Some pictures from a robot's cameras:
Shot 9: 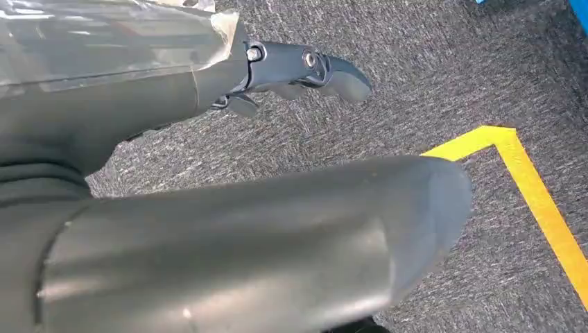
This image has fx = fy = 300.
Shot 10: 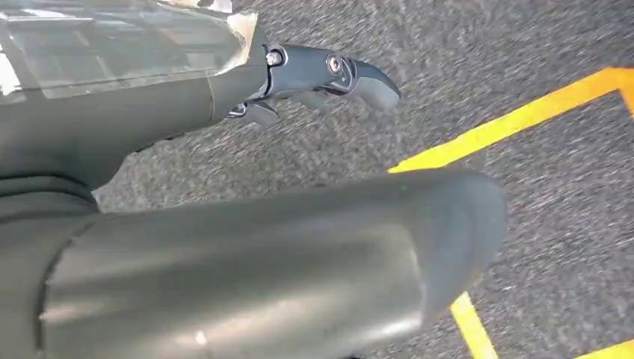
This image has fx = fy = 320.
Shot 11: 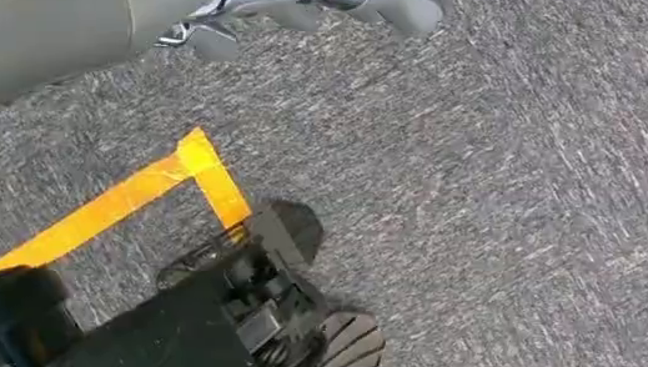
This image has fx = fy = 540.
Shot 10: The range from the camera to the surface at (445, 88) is 52.5 cm.
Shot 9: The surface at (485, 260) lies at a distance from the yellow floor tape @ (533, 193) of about 13.8 cm.
